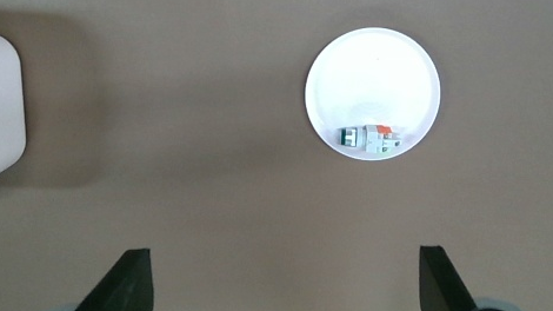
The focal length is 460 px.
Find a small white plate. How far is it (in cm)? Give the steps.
Location: (372, 77)
Endpoints: (305, 94), (439, 94)
Size in the image = 439 - 305 = 134 px
Actual size ~ 18.5 cm
Depth = focal length * actual size / size in the image = 460 * 18.5 / 134 = 63.5 cm
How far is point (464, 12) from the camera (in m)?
0.619
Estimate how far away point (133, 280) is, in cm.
13.4
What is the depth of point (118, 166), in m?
0.668
